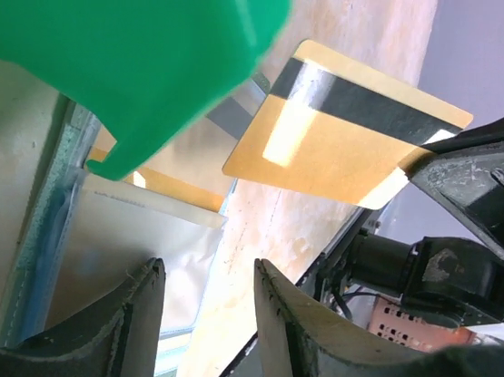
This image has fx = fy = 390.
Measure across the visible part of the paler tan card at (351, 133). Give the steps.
Physical size: about 5.3 cm
Endpoints: (323, 195), (380, 72)
Size in the image = sqrt((380 - 323)^2 + (195 - 72)^2) = 136 px
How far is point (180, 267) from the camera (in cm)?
17.3
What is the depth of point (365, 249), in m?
0.44
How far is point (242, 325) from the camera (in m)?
0.27
